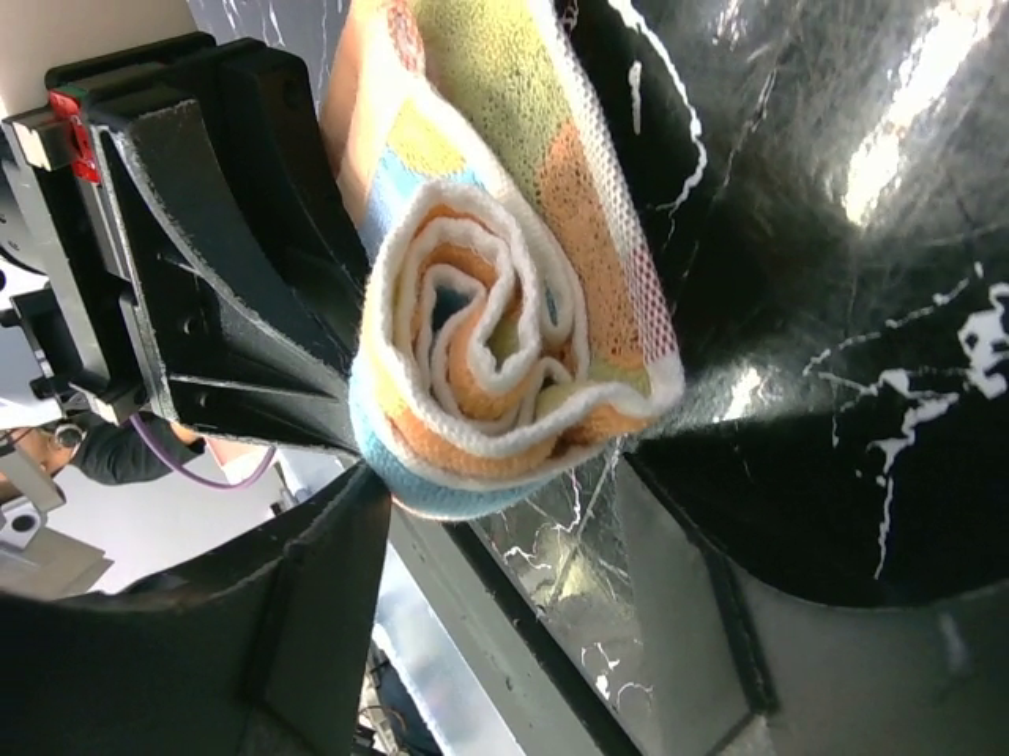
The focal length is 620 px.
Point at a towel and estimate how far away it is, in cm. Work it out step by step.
Pixel: (516, 347)
Opposite edges: (372, 263), (644, 236)
Size in pixels = √((644 − 372)² + (263 − 236)²) = 273 px
Real size ≈ 4.5 cm
Distance = focal length × real size / size in pixels = 620 × 4.5 / 273 = 10.2 cm
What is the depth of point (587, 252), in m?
0.108
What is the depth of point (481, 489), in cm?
10.5
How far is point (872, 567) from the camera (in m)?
0.103
